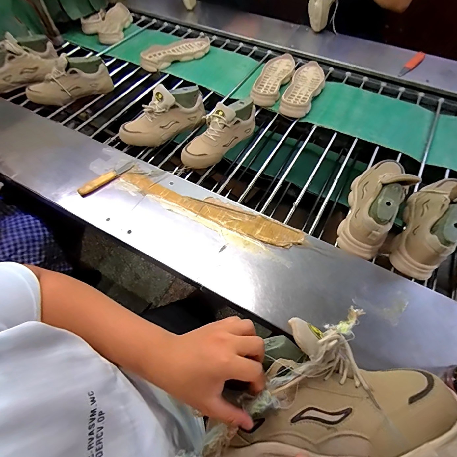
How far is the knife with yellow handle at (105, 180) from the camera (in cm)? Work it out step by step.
Opposite edges: (78, 193), (134, 163)
Real span across the view ~ 18.0 cm
Span in pixels = sqrt((134 - 78)**2 + (193 - 163)**2) = 64 px
Focal length ~ 260 px
Depth = focal length * real span / span in pixels = 260 * 18.0 / 64 = 73.1 cm
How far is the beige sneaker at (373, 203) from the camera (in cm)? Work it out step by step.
Opposite edges: (397, 162), (345, 250)
Real span across the view ~ 25.7 cm
Span in pixels = sqrt((397 - 345)**2 + (250 - 162)**2) = 102 px
Depth = focal length * real span / span in pixels = 260 * 25.7 / 102 = 65.5 cm
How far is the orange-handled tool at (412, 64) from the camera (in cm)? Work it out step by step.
Opposite edges: (399, 76), (423, 52)
Real span across the view ~ 13.9 cm
Span in pixels = sqrt((423 - 399)**2 + (76 - 52)**2) = 34 px
Depth = focal length * real span / span in pixels = 260 * 13.9 / 34 = 106.3 cm
